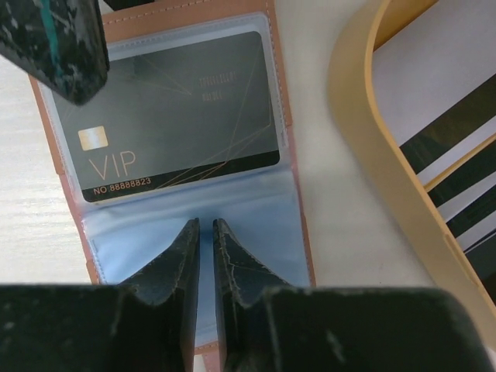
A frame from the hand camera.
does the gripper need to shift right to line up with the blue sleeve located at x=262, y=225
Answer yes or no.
Yes
